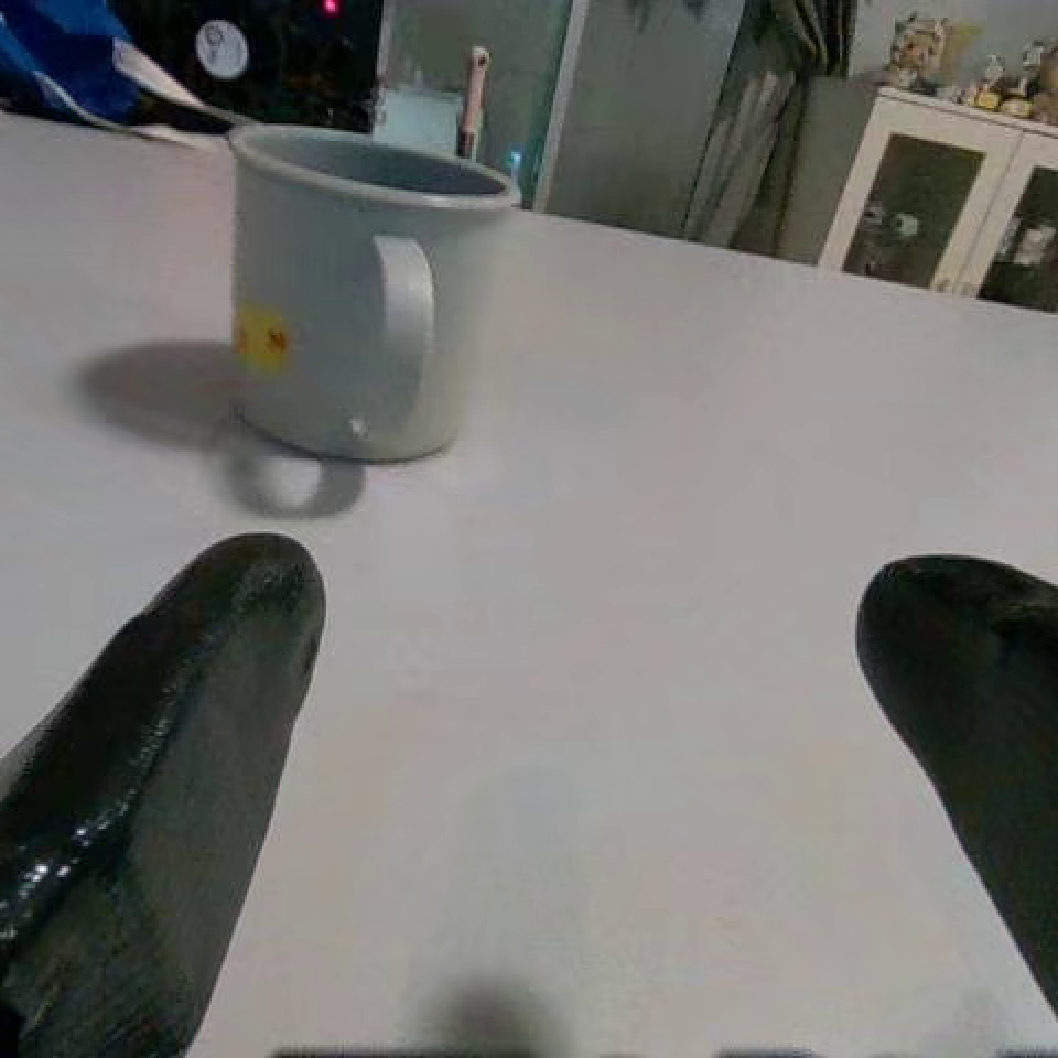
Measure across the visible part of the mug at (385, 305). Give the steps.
True size ≈ 7.3 cm
Endpoints: (234, 269), (487, 330)
Size in pixels = √((487 − 234)² + (330 − 269)²) = 260 px
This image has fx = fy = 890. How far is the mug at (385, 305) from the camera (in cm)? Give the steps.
Depth = focal length × true size ÷ size in pixels = 890 × 7.3 ÷ 260 = 25.0 cm
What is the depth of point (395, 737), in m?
0.171
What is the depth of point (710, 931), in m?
0.147
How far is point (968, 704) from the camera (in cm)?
8.7
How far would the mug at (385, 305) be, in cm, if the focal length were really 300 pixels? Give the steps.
Depth = focal length × true size ÷ size in pixels = 300 × 7.3 ÷ 260 = 8.4 cm
